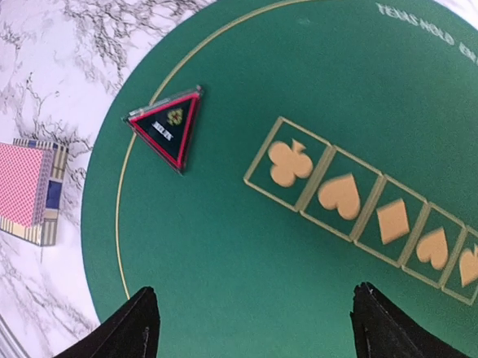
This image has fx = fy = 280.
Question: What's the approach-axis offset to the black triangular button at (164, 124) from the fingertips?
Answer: About 13.8 cm.

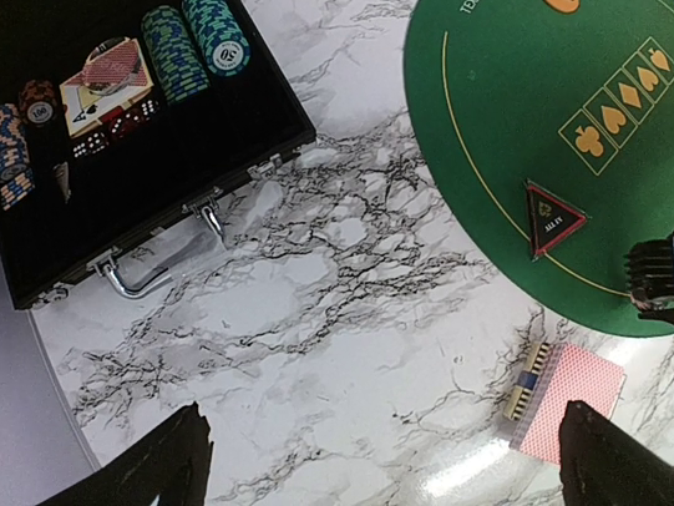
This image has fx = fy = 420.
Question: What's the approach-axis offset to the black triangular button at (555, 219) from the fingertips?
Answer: About 24.1 cm.

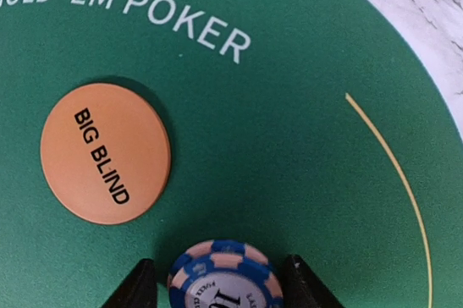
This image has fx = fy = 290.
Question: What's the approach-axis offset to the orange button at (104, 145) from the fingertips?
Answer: About 2.0 cm.

